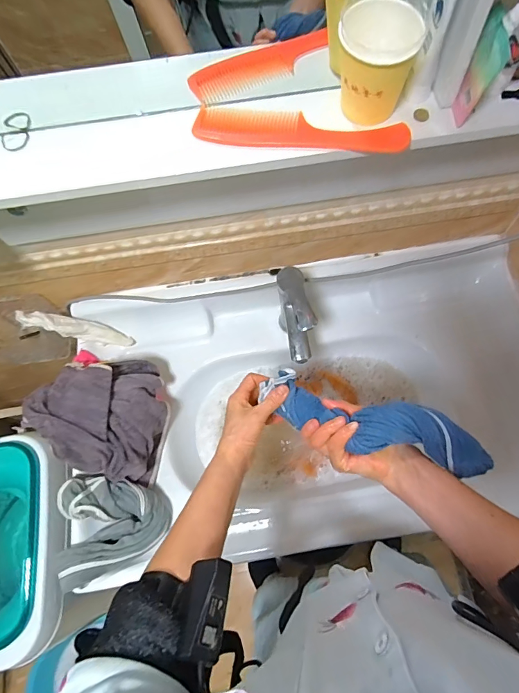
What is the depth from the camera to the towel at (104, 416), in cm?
65.1
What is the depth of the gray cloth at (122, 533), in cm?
61.3
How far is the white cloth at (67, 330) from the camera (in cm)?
71.2
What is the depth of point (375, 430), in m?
0.415
